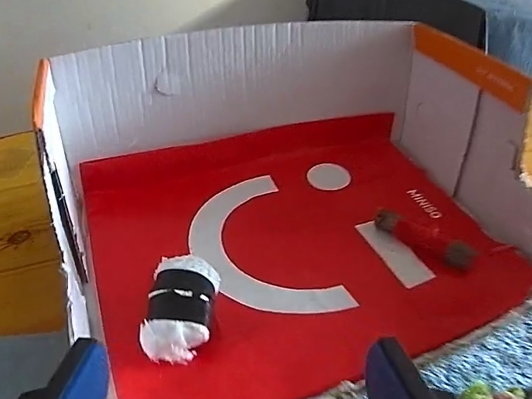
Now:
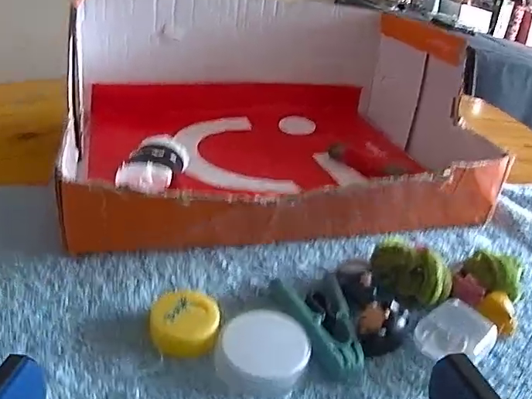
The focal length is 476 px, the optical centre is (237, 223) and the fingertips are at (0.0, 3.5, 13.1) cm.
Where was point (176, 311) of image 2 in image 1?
out of view
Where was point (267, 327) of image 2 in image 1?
out of view
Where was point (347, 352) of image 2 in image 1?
out of view
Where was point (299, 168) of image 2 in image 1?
[346, 260]
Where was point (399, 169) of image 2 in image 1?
[462, 253]
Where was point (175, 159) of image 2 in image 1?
[205, 292]
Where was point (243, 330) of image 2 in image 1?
out of view
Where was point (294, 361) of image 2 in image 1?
out of view
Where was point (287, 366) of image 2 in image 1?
out of view
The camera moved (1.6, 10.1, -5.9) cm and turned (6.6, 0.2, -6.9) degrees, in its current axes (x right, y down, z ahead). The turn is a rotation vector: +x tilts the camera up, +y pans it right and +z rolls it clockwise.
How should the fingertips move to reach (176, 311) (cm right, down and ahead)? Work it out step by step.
Match in image 1: out of view, so can't triangulate
Estimated depth ~ 19.8 cm
Right of the camera = (x - centre x) * depth / focal length = (176 - 237) * 19.8 / 476 = -2.5 cm
Down from the camera = (y - centre y) * depth / focal length = (311 - 223) * 19.8 / 476 = 3.7 cm
Offset = (right, down, depth) - fingertips = (-2.5, 3.7, 19.8) - (0.0, 3.5, 13.1) = (-2.5, 0.2, 6.7) cm
Between the fingers? no
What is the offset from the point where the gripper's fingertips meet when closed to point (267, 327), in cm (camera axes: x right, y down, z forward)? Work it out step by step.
Match in image 1: out of view, so can't triangulate
Estimated depth ~ 19.7 cm
Right of the camera = (x - centre x) * depth / focal length = (267 - 237) * 19.7 / 476 = 1.2 cm
Down from the camera = (y - centre y) * depth / focal length = (327 - 223) * 19.7 / 476 = 4.3 cm
Offset = (right, down, depth) - fingertips = (1.2, 4.3, 19.7) - (0.0, 3.5, 13.1) = (1.2, 0.8, 6.6) cm
Between the fingers? no
